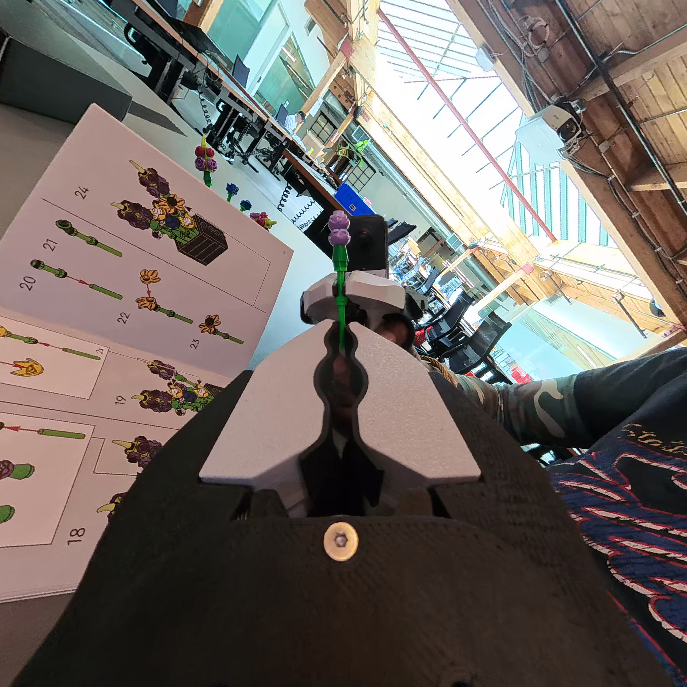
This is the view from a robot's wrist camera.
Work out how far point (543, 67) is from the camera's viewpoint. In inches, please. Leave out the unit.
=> 120.9
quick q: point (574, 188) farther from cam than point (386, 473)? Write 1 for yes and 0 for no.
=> 1
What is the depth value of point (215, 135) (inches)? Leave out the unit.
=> 130.4
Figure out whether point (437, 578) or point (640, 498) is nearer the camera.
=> point (437, 578)
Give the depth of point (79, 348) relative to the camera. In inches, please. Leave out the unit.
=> 5.1
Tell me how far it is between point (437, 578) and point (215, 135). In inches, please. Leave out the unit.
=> 170.5
